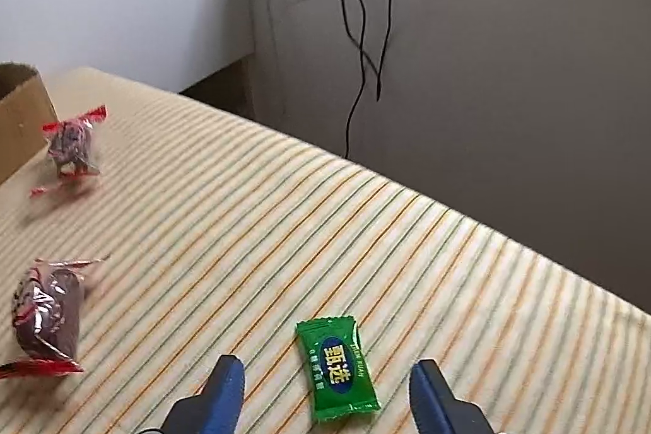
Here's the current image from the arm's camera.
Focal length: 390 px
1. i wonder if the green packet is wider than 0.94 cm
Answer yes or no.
yes
